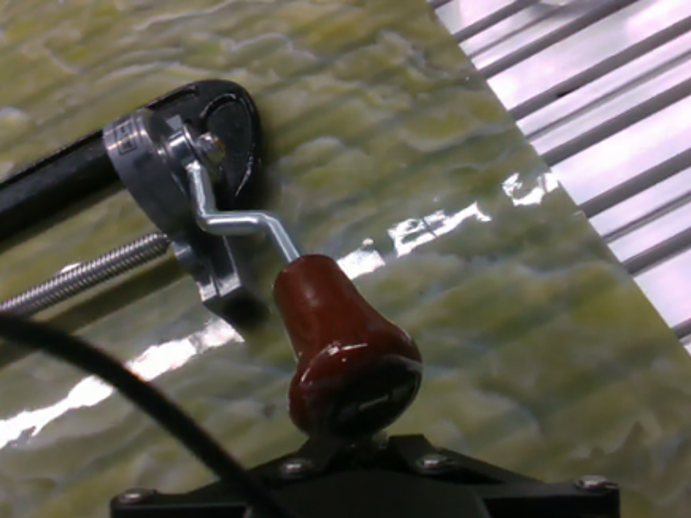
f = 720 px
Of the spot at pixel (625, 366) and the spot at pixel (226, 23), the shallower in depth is the spot at pixel (625, 366).
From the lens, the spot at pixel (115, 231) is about forty-seven centimetres away.
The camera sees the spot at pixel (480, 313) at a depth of thirty-five centimetres.
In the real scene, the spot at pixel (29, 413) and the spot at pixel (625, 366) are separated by thirty-two centimetres, point to point.
